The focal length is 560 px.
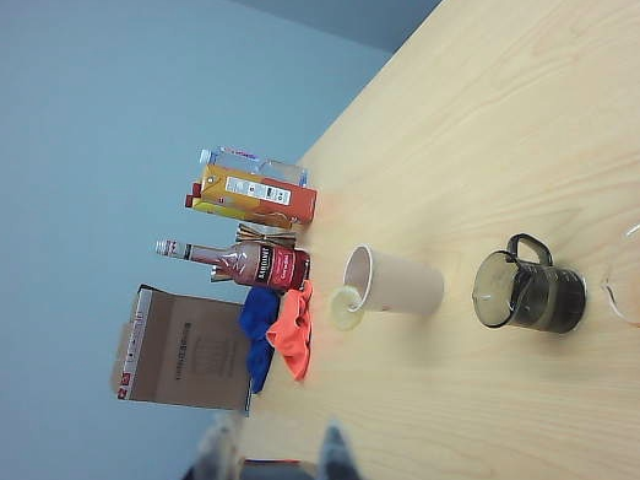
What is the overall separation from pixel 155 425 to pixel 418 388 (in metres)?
1.55

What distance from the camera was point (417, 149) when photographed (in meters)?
0.72

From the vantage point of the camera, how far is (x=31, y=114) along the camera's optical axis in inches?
80.91

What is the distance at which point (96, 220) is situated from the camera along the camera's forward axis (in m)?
2.04

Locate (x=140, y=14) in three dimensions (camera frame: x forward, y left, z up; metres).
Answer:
(2.271, 0.732, 0.921)

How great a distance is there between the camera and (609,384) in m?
0.38

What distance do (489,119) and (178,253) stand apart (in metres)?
0.65

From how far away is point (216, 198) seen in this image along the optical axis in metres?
1.05

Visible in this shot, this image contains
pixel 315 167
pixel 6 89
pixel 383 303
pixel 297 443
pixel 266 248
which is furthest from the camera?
pixel 6 89

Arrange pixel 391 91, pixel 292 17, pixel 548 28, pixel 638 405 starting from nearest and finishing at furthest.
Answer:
pixel 638 405 → pixel 548 28 → pixel 391 91 → pixel 292 17

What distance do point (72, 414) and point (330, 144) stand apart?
4.498 feet

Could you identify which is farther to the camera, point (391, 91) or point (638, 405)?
point (391, 91)

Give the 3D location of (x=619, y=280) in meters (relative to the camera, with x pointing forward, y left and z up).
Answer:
(0.384, -0.207, -0.028)

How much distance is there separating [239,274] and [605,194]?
763 millimetres

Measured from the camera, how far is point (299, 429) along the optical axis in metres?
0.94

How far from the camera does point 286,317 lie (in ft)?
3.41

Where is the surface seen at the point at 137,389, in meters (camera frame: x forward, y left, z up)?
(1.248, 0.399, -0.328)

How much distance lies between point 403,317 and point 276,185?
1.623 feet

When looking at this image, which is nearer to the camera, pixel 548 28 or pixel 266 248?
pixel 548 28

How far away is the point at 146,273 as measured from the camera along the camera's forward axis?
80.56 inches

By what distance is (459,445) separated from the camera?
0.52 meters

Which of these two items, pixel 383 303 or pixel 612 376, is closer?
pixel 612 376

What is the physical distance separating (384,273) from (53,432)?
5.512ft
